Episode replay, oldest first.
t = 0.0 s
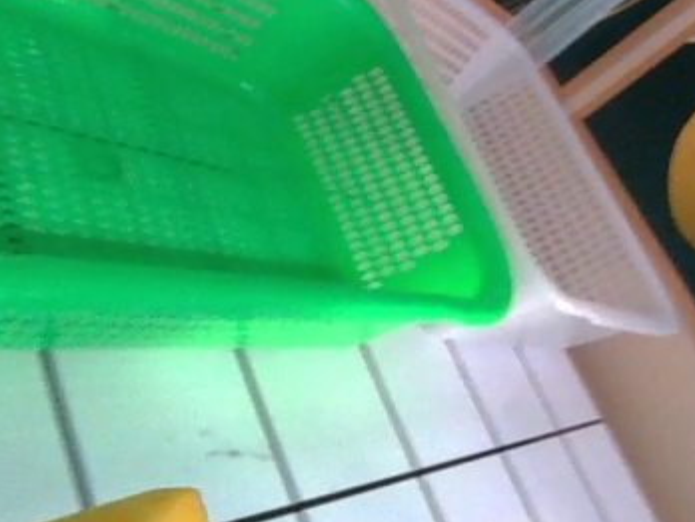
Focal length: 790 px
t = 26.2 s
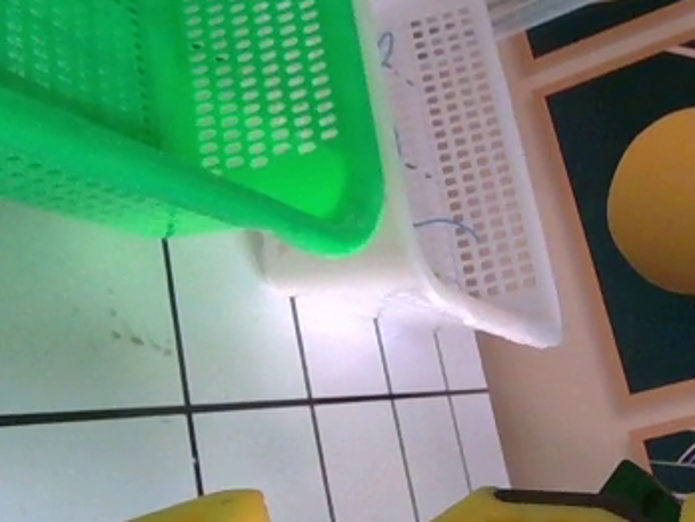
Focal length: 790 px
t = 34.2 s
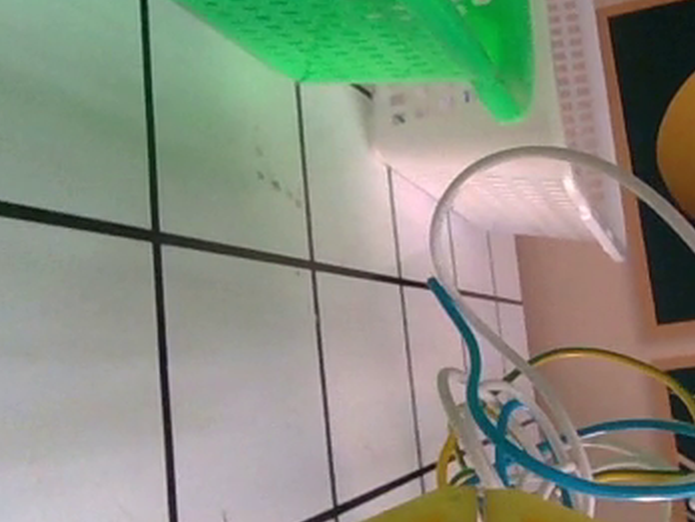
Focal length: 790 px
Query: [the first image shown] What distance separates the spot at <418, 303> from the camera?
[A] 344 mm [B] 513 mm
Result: A
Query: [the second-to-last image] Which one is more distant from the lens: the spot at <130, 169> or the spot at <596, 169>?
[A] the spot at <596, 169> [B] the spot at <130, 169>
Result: A
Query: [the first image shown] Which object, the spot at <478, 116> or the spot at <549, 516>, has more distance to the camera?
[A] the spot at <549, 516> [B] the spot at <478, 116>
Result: B
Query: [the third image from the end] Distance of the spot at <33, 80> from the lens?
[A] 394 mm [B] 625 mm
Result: A
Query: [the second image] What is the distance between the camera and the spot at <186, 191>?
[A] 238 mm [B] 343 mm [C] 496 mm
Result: A
